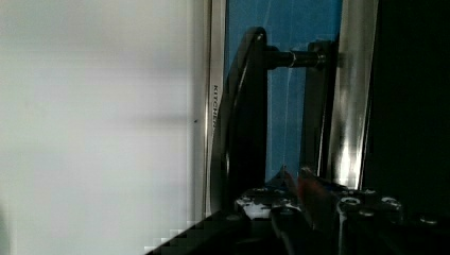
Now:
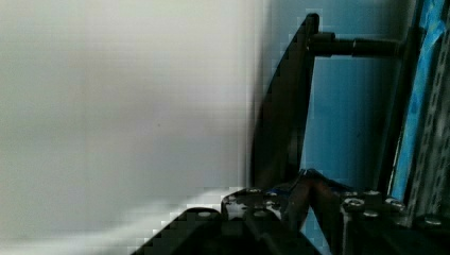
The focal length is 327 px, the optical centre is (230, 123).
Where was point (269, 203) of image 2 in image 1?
on the gripper
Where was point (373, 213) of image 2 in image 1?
on the gripper
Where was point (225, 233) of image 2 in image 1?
on the gripper
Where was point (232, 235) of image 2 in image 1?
on the gripper
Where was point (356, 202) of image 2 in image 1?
on the gripper
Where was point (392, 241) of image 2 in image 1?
on the gripper
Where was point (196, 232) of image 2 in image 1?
on the gripper
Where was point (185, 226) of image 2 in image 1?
on the gripper
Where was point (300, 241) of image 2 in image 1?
on the gripper
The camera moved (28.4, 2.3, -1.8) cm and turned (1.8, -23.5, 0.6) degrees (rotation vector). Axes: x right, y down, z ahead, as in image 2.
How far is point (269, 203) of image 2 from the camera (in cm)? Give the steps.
Same point in image 1: it moves with the camera, so can't triangulate
Depth by eye: about 12.0 cm
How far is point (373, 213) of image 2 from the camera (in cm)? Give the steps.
Same point in image 1: it moves with the camera, so can't triangulate
Depth by eye: about 11.6 cm
